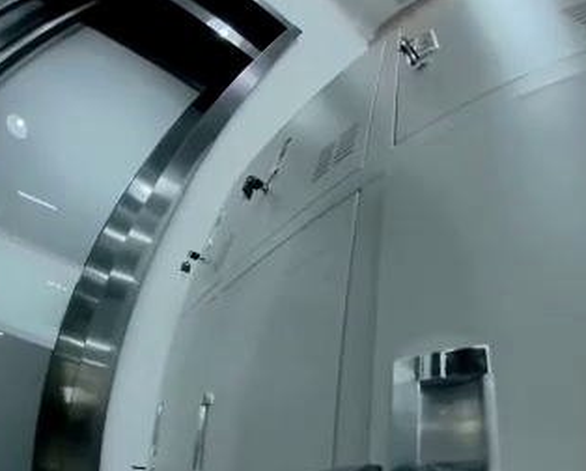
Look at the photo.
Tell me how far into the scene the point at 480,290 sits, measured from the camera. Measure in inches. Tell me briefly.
In camera coordinates, the point at 480,290 has a depth of 3.9 in.

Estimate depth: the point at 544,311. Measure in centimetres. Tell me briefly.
The camera is separated from the point at 544,311 by 7.3 cm.

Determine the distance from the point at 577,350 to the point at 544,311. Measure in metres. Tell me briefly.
The point at 577,350 and the point at 544,311 sit about 0.020 m from each other.

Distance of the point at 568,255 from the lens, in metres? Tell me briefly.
The camera is separated from the point at 568,255 by 0.075 m.

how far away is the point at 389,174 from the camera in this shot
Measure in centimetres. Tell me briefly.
Looking through the camera, the point at 389,174 is about 21.0 cm away.

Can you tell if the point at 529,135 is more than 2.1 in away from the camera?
Yes.

